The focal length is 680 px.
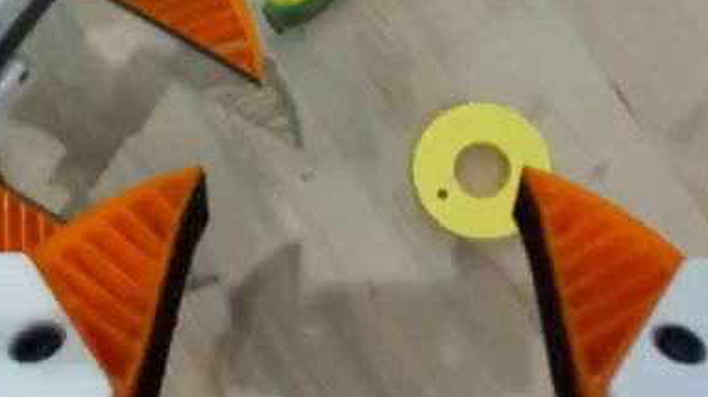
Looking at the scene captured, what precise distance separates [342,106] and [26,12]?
0.705 feet

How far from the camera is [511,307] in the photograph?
0.433 m

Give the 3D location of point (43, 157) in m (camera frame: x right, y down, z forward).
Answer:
(-0.207, -0.027, 0.445)

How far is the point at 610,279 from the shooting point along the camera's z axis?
14.1 cm

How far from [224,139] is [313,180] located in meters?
0.065

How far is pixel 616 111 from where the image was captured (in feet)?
1.477

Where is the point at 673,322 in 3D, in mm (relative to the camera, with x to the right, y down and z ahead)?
(58, 23, 126)

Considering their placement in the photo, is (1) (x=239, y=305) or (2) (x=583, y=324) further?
(1) (x=239, y=305)

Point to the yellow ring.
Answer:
[476,170]

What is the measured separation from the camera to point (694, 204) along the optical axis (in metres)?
0.442

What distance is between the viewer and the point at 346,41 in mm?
455

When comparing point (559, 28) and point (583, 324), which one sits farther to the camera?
point (559, 28)

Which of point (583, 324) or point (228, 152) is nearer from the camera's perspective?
point (583, 324)

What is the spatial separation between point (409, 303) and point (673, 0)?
0.901ft

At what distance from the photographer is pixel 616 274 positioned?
14.3 cm

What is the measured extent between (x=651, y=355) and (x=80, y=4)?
0.444 meters

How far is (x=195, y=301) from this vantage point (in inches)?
17.05

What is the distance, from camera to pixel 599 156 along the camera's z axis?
0.446 metres
